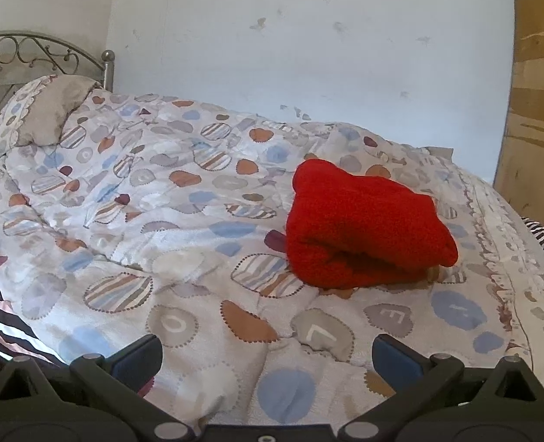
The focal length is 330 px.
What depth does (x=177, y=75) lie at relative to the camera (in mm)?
1679

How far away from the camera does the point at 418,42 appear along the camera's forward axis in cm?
137.9

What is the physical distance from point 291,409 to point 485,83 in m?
1.838

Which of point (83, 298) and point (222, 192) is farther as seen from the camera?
point (222, 192)

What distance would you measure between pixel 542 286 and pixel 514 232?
0.264m

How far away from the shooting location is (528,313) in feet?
0.972

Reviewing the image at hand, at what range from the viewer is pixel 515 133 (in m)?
1.283

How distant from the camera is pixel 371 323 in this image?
0.305 metres

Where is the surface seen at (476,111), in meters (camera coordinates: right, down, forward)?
(1.077, -0.616, 1.419)

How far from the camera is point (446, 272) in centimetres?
40.3

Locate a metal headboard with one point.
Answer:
(3, 60)

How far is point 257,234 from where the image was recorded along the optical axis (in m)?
0.445

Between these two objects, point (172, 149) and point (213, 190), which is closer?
point (213, 190)

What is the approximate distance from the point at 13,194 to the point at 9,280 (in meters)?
0.383

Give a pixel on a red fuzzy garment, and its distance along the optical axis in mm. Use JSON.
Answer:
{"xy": [363, 233], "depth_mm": 332}

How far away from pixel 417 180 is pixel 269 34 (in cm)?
122.9

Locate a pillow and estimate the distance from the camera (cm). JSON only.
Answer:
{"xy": [38, 116], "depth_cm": 71.9}

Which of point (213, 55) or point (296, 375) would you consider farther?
point (213, 55)

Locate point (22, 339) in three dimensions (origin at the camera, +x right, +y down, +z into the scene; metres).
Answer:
(-0.297, 0.130, 0.281)

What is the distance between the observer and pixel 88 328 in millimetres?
266
